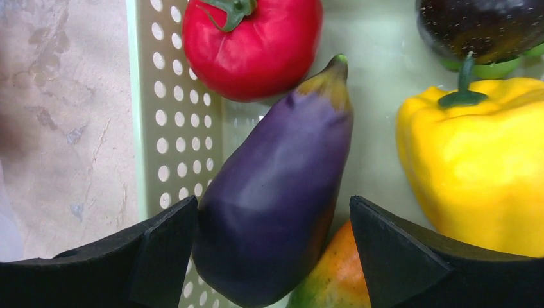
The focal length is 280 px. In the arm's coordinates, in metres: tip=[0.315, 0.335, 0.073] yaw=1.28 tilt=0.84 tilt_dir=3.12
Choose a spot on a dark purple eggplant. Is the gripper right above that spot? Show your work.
Dark purple eggplant: pixel (269, 201)
Where the gripper would land: (273, 207)
Offset right in the picture ≈ 0.002 m
Offset up in the picture ≈ 0.005 m
Picture right, in the arm's axes = (cos(yaw), sin(yaw)) = (cos(1.28), sin(1.28)) = (0.287, 0.958)
Picture up, in the arm's axes = (-sin(yaw), cos(yaw)) = (-0.958, 0.287)
Move = offset right · picture right + offset up · picture up = 0.002 · (0.287, 0.958) + 0.005 · (-0.958, 0.287) = (-0.004, 0.003) m
Target = tip + move = (0.315, 0.335) + (-0.004, 0.003) = (0.311, 0.338) m
Length of the move = √((-0.004)² + 0.003²) = 0.005 m
Lined up (within 0.02 m)? 0.005 < 0.02, so yes
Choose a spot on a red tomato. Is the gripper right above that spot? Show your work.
Red tomato: pixel (252, 58)
Where the gripper would land: (273, 207)
Offset right in the picture ≈ -0.007 m
Offset up in the picture ≈ 0.074 m
Picture right, in the arm's axes = (cos(yaw), sin(yaw)) = (cos(1.28), sin(1.28)) = (0.287, 0.958)
Picture up, in the arm's axes = (-sin(yaw), cos(yaw)) = (-0.958, 0.287)
Move = offset right · picture right + offset up · picture up = -0.007 · (0.287, 0.958) + 0.074 · (-0.958, 0.287) = (-0.073, 0.015) m
Target = tip + move = (0.315, 0.335) + (-0.073, 0.015) = (0.242, 0.350) m
Length of the move = √((-0.073)² + 0.015²) = 0.075 m
Lined up (within 0.02 m)? 0.075 ≥ 0.02, so no
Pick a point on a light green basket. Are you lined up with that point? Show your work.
Light green basket: pixel (193, 126)
Where the gripper would land: (273, 207)
Offset right in the picture ≈ -0.055 m
Offset up in the picture ≈ 0.045 m
Picture right, in the arm's axes = (cos(yaw), sin(yaw)) = (cos(1.28), sin(1.28)) = (0.287, 0.958)
Picture up, in the arm's axes = (-sin(yaw), cos(yaw)) = (-0.958, 0.287)
Move = offset right · picture right + offset up · picture up = -0.055 · (0.287, 0.958) + 0.045 · (-0.958, 0.287) = (-0.059, -0.040) m
Target = tip + move = (0.315, 0.335) + (-0.059, -0.040) = (0.256, 0.295) m
Length of the move = √((-0.059)² + (-0.040)²) = 0.071 m
Lined up (within 0.02 m)? 0.071 ≥ 0.02, so no
